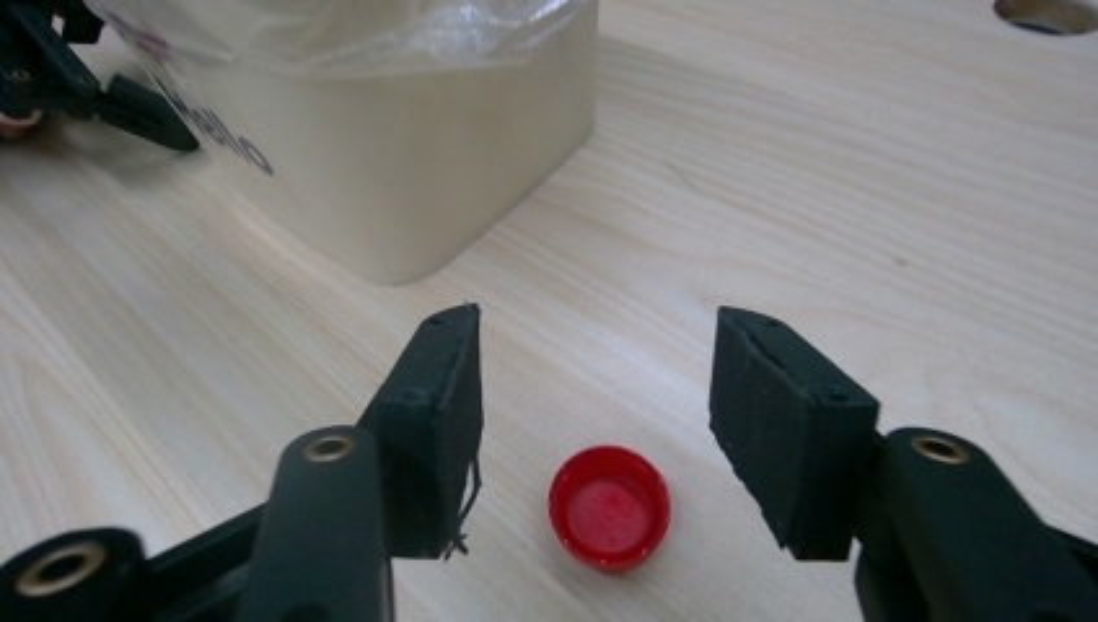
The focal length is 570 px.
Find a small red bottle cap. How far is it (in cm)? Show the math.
Pixel: (609, 506)
Edge pixels: (609, 447), (609, 571)
Size in the image = 571 - 447 = 124 px
Actual size ≈ 3.3 cm
Distance from the camera = focal length · actual size / size in the image = 570 · 3.3 / 124 = 15.2 cm
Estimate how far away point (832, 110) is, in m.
0.265
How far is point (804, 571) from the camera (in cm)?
14.8
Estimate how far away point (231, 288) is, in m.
0.226
